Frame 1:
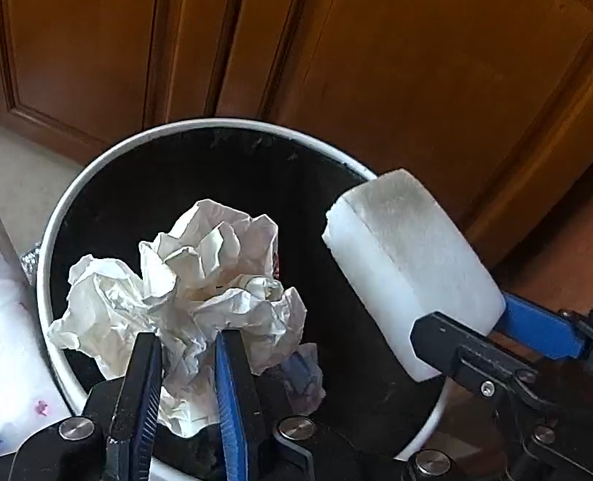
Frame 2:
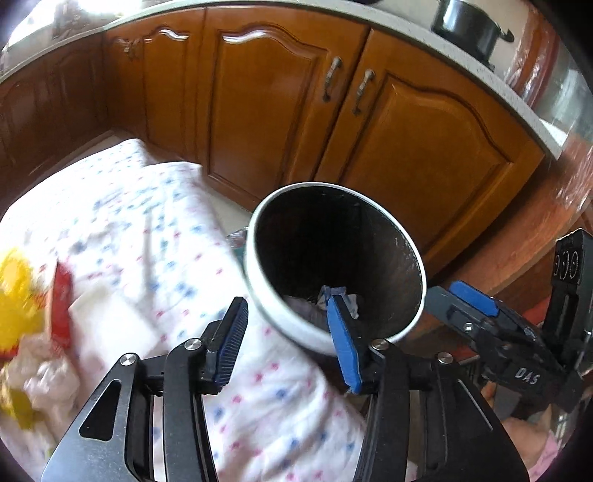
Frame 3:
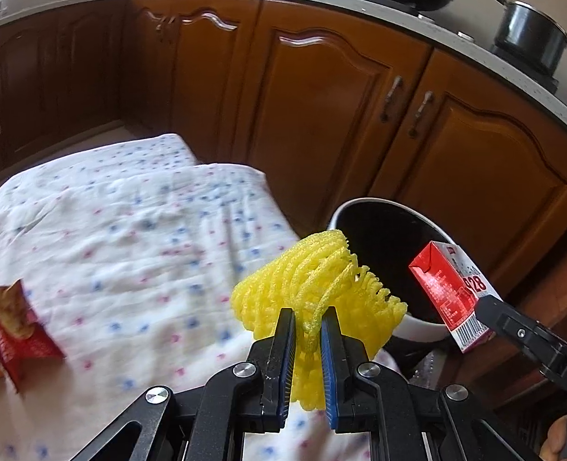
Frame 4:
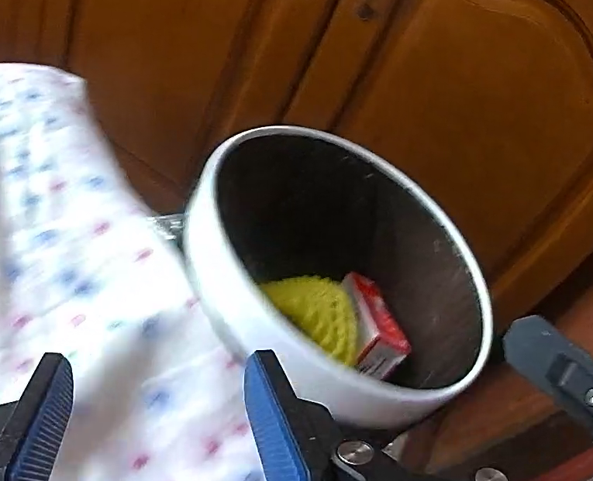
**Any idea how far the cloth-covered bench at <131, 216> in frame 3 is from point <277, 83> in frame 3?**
~56.1 cm

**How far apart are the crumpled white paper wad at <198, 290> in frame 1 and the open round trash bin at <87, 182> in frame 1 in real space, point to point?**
10.0 cm

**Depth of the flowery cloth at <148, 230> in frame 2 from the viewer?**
I'd say 20.9 cm.

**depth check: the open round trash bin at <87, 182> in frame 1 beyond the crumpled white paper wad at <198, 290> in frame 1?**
Yes.

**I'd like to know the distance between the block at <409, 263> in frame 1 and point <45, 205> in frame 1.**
About 72.8 cm apart.

